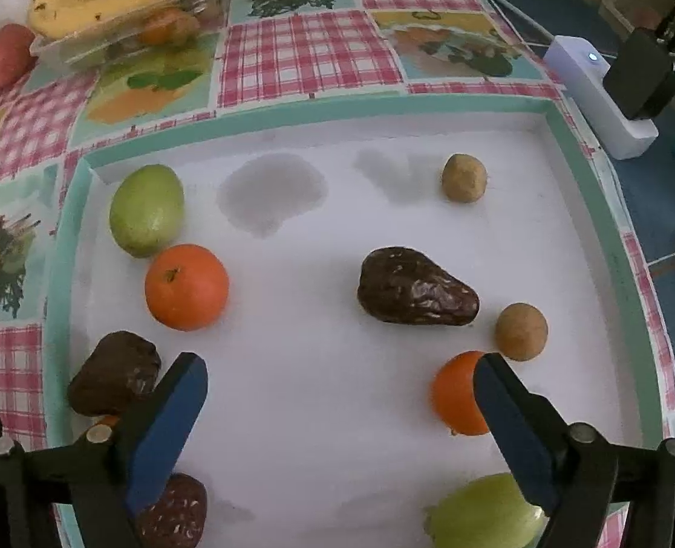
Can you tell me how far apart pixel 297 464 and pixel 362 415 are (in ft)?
0.119

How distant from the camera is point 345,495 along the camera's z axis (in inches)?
5.64

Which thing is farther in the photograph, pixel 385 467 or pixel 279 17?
pixel 279 17

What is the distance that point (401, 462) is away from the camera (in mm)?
148

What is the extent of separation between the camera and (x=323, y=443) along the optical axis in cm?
15.1

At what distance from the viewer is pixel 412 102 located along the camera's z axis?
183 millimetres

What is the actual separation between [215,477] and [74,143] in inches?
9.44

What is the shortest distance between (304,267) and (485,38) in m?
0.251

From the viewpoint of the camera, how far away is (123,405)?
0.436 feet

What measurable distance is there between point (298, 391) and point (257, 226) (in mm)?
84

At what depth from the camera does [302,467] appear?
0.147 meters

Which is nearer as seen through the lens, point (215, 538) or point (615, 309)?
point (215, 538)

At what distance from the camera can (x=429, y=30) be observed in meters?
0.249

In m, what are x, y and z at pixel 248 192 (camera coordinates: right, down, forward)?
(-0.048, -0.043, 0.191)

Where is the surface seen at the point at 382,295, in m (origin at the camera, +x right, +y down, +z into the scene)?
(0.018, 0.009, 0.148)

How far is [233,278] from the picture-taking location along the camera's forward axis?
0.175 meters

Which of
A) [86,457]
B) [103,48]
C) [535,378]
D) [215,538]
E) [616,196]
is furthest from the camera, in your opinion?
[103,48]
